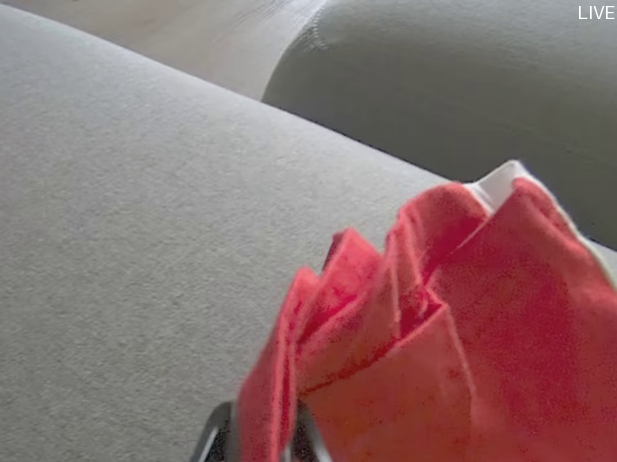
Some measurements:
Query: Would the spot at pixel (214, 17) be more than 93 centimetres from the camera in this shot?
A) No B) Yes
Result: B
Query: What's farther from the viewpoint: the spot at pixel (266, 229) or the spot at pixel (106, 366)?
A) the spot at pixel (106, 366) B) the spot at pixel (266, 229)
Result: B
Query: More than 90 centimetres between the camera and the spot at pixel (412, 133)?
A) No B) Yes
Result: A
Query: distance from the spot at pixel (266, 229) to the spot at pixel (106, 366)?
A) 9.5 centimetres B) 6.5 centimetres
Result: A
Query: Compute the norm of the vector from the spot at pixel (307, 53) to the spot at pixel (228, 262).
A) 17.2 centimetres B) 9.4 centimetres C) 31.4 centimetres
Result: C
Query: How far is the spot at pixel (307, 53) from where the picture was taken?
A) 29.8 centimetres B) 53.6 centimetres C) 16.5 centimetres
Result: B
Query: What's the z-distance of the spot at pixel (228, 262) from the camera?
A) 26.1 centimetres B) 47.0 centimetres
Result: A
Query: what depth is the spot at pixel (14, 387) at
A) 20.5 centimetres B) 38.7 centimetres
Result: A
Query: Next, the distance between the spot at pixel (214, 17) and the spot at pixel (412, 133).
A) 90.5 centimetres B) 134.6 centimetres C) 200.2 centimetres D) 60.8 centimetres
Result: A
